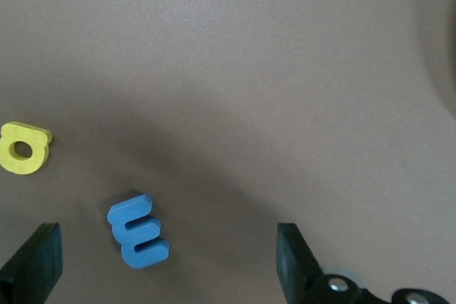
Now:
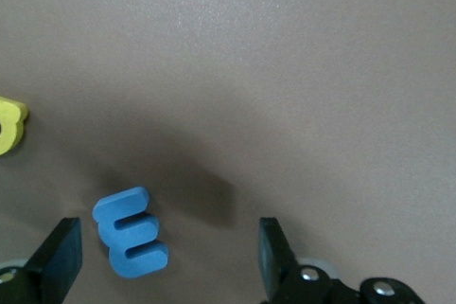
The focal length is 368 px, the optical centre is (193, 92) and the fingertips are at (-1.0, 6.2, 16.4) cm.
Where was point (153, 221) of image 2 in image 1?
[156, 222]
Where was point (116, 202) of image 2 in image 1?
[126, 207]
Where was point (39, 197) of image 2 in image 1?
[64, 206]
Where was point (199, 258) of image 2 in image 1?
[194, 250]
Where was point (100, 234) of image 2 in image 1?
[114, 234]
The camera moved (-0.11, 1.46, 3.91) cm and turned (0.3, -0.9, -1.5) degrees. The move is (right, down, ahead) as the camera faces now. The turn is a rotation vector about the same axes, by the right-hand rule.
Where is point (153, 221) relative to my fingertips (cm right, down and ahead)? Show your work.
Match in image 1: (156, 222)
Lens distortion: small
With the camera's turn undone = (156, 222) rotated by (-0.3, 0.9, 1.5) degrees = (158, 223)
Disparity in x = 158 − 153 = 5 px, too small to triangulate
Depth ≈ 16.3 cm
Right of the camera = (x − centre x) × depth / focal length = (153 − 193) × 16.3 / 368 = -1.8 cm
Down from the camera = (y − centre y) × depth / focal length = (221 − 92) × 16.3 / 368 = 5.7 cm
Offset = (right, down, depth) − fingertips = (-1.8, 5.7, 16.3) − (-1.0, 6.2, 16.4) = (-0.8, -0.5, -0.1) cm
Would closing now pinch that exact spot? yes
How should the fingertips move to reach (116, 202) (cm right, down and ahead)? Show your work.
Match in image 1: (126, 207)
Lens distortion: small
With the camera's turn undone = (126, 207) rotated by (-0.3, 0.9, 1.5) degrees = (129, 207)
Disparity in x = 129 − 116 = 13 px
Pixels from centre = 129 − 193 = -64 px
Depth = (focal length × move right − pixels from centre × move ahead) / disparity = (368 × (-0.11) − (-64) × 3.91) / 13 = (-40.48 − (-250.24)) / 13 = 209.76 / 13 = 16.1 cm
Right of the camera = (x − centre x) × depth / focal length = (116 − 193) × 16.1 / 368 = -3.4 cm
Down from the camera = (y − centre y) × depth / focal length = (202 − 92) × 16.1 / 368 = 4.8 cm
Offset = (right, down, depth) − fingertips = (-3.4, 4.8, 16.1) − (-1.0, 6.2, 16.4) = (-2.4, -1.4, -0.3) cm
Would closing now pinch that exact spot? maybe
